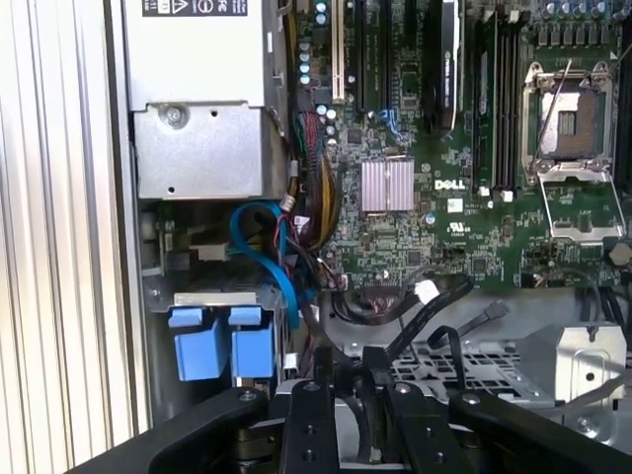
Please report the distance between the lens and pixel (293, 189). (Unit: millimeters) about 332 mm
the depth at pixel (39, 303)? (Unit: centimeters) about 36.7 cm
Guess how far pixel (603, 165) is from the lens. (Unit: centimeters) about 32.8 cm
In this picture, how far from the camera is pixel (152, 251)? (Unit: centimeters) about 21.5 cm
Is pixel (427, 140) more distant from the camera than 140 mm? yes
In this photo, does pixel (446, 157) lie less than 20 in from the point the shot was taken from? yes
